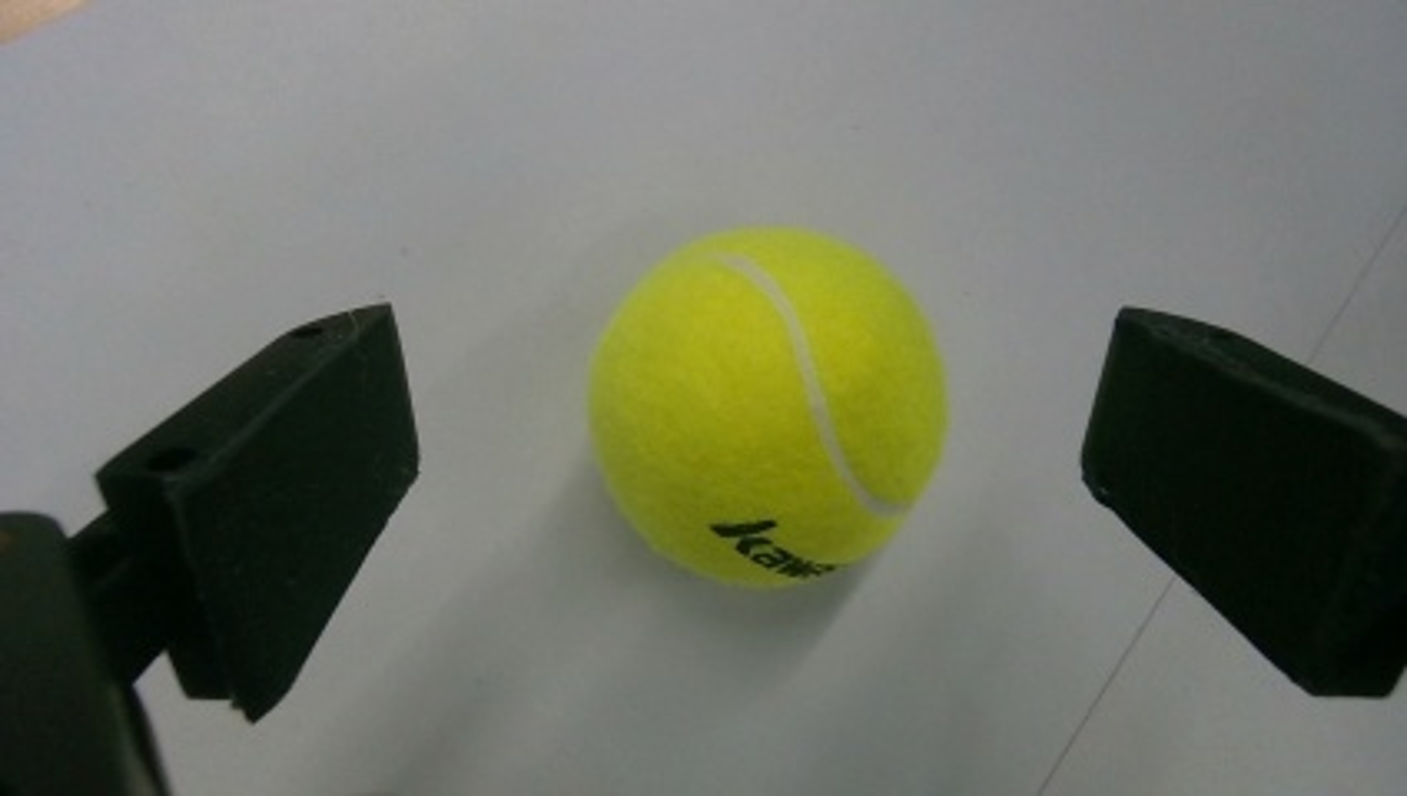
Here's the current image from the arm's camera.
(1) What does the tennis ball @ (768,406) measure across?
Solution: 5.9 cm
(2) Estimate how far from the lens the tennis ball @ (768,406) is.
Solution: 10.6 cm
